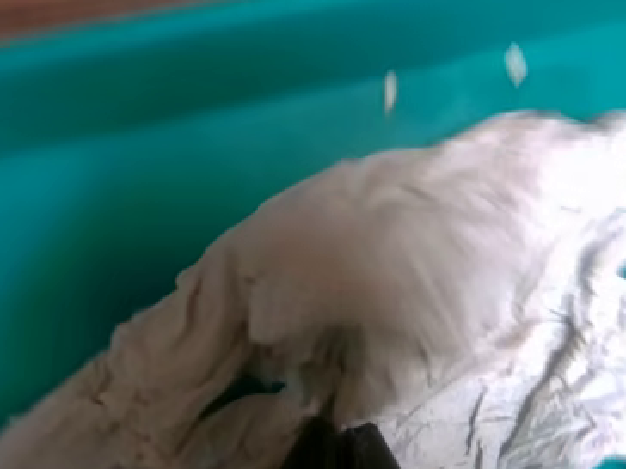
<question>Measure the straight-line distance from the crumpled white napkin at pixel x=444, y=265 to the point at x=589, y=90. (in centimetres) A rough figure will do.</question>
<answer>Approximately 5 cm.</answer>
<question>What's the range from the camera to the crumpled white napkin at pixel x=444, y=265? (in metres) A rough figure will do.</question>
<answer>Approximately 0.10 m.</answer>
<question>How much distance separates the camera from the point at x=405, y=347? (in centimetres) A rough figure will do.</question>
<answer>Approximately 10 cm.</answer>
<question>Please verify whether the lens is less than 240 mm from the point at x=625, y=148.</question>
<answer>Yes.</answer>
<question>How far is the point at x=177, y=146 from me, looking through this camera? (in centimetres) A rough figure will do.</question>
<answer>Approximately 11 cm.</answer>
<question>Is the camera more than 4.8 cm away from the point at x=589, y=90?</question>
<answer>Yes.</answer>
